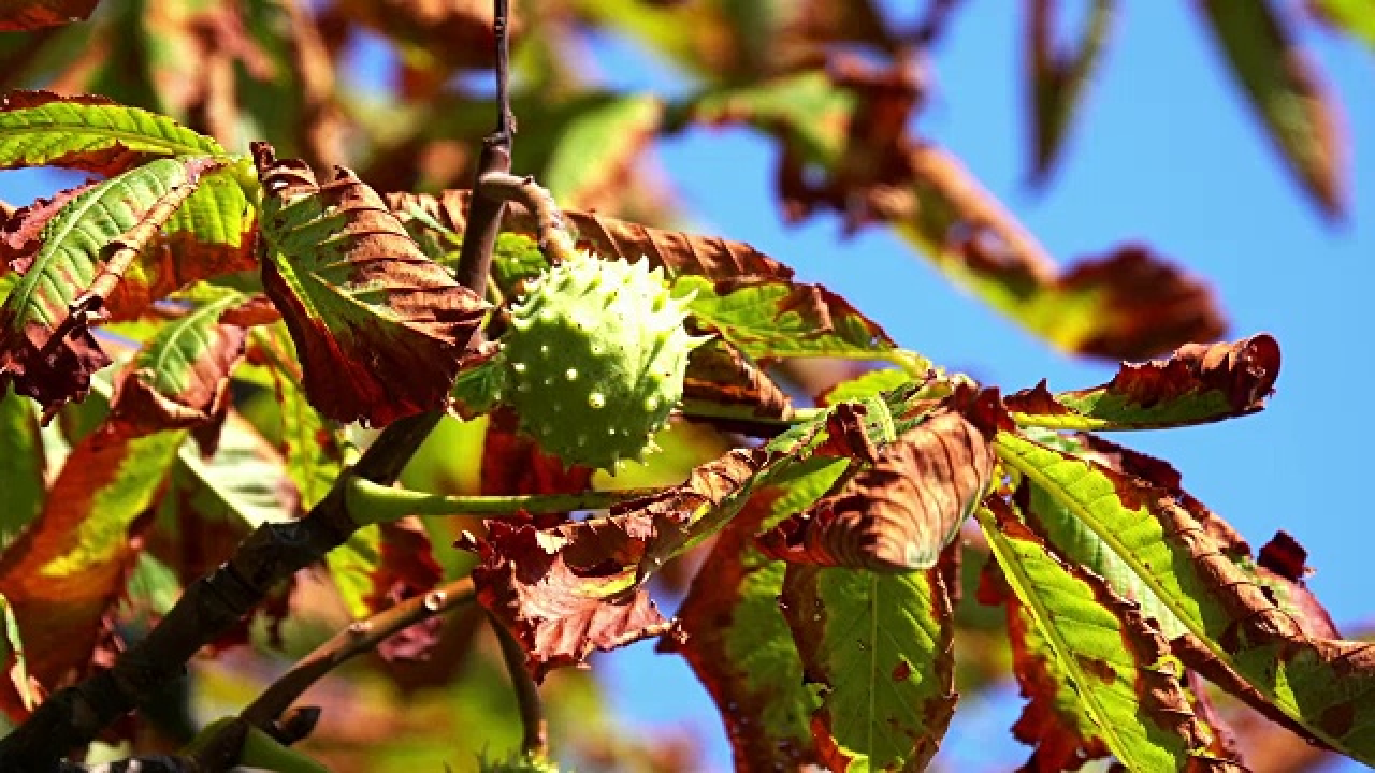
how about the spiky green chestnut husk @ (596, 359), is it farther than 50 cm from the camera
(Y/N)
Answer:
Y
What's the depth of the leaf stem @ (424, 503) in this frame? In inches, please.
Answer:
29.5 in
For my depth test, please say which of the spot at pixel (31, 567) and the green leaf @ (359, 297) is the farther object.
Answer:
the spot at pixel (31, 567)
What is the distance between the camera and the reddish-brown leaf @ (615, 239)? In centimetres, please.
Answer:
78.8 cm
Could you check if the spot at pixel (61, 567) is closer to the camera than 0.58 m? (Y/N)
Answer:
N
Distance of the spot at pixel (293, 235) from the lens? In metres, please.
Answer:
0.699 m
